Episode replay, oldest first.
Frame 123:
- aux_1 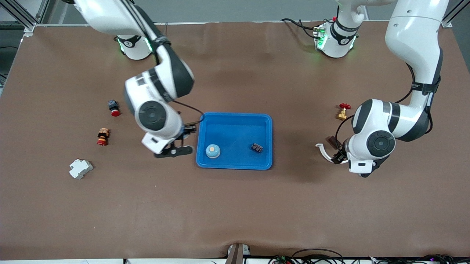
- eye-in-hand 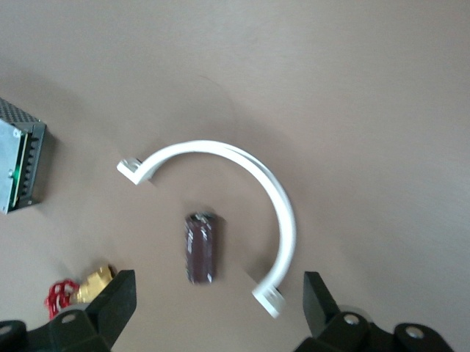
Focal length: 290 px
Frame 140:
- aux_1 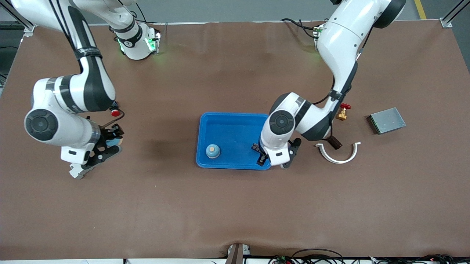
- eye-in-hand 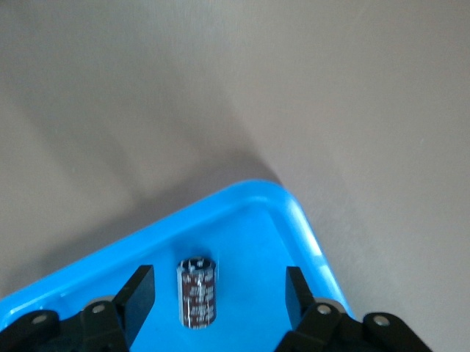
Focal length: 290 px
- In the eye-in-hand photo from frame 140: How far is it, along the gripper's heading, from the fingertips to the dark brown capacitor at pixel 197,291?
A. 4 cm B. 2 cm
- A
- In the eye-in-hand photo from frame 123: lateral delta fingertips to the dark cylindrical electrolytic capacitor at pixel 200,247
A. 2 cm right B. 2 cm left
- B
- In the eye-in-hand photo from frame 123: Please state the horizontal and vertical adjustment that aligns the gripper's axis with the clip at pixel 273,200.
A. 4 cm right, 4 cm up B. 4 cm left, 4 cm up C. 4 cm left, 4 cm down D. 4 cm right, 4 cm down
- A
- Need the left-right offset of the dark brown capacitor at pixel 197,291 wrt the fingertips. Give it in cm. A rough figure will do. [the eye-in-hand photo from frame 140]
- 2 cm left
